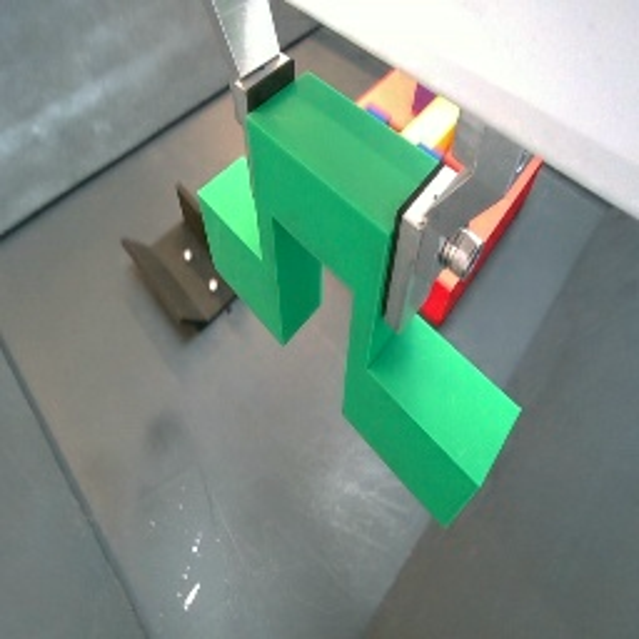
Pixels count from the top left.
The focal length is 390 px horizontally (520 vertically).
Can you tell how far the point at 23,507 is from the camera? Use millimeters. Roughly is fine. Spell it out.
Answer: three hundred fifteen millimetres
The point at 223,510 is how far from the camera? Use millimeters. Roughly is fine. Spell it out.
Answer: three hundred fifty-six millimetres
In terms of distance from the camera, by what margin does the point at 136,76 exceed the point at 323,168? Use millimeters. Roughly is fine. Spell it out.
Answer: four hundred forty-eight millimetres
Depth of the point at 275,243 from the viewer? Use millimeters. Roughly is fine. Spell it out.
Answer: one hundred sixty-one millimetres
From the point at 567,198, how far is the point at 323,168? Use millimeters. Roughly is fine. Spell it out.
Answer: five hundred sixty millimetres
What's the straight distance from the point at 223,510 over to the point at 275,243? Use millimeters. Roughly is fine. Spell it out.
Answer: two hundred fifty-eight millimetres
